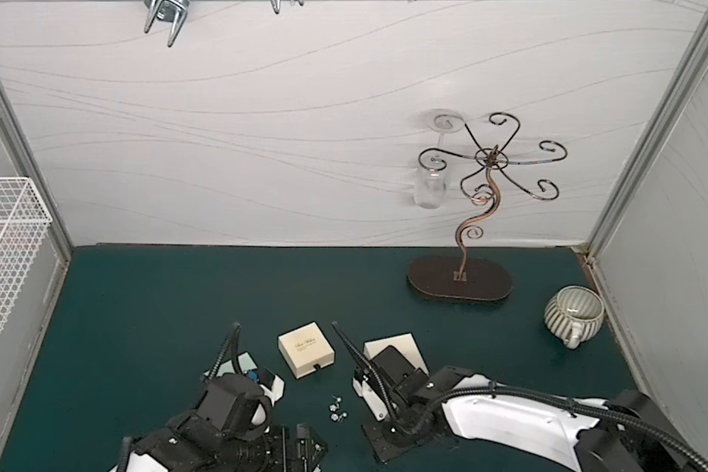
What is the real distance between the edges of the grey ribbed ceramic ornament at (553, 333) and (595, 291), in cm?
13.2
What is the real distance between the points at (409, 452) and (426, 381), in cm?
17.6
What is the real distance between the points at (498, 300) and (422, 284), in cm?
15.8
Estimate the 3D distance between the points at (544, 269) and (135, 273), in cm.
89.3
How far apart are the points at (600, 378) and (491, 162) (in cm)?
46.5
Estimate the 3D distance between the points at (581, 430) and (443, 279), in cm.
68.5
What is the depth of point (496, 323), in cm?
111.9
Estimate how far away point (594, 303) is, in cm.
107.6
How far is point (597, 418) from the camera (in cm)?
51.1
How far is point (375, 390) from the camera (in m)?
0.76
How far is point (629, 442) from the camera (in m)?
0.54
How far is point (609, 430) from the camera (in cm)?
52.2
